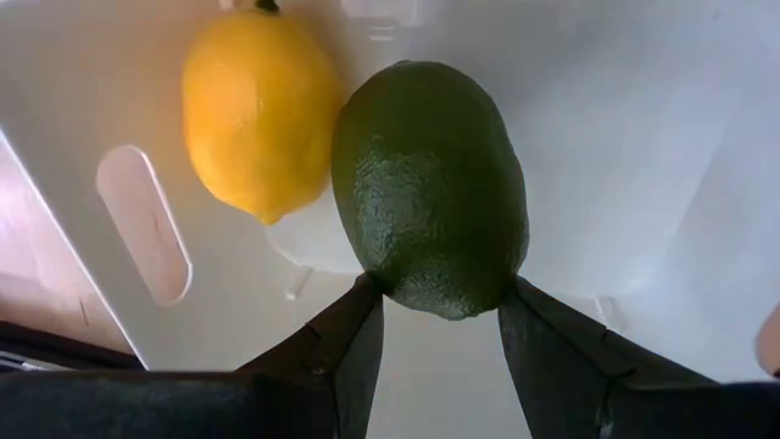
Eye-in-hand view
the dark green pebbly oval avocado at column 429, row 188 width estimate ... 0.045 metres
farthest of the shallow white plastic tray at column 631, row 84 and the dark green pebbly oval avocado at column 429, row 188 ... the shallow white plastic tray
